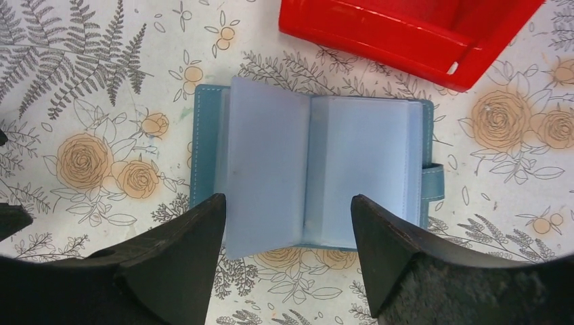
**For someone standing behind the camera and looking the same way, is the red bin seen at (439,38) to their right or left?**
Right.

**If we cropped this photo down to only its right half, would the part of the red bin seen at (439,38) still be in it?**
Yes.

